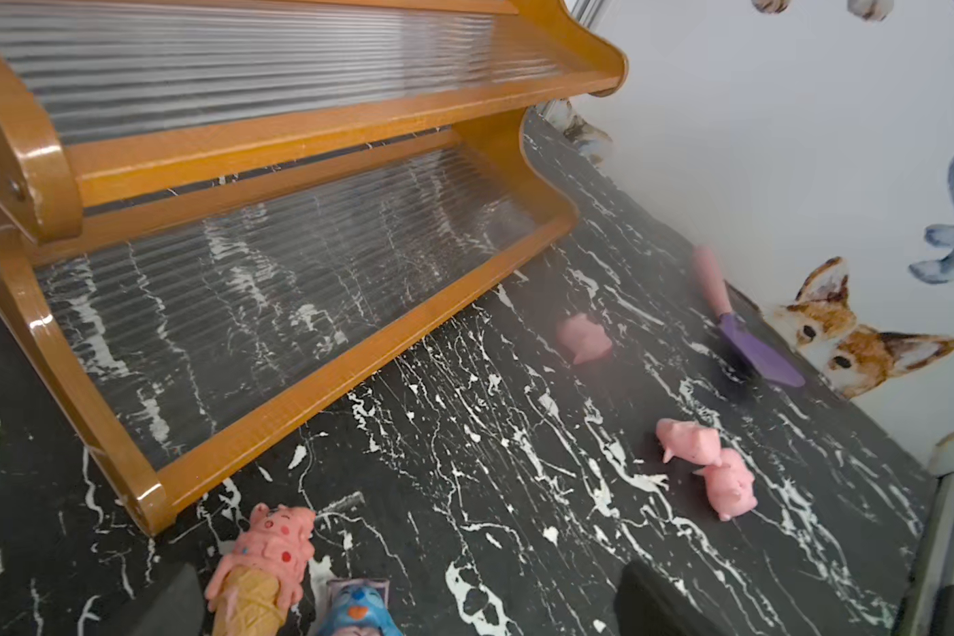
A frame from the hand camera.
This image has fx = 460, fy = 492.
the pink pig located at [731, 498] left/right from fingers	242 mm to the right.
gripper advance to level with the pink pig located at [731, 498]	190 mm.
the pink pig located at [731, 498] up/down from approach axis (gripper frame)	174 mm down.
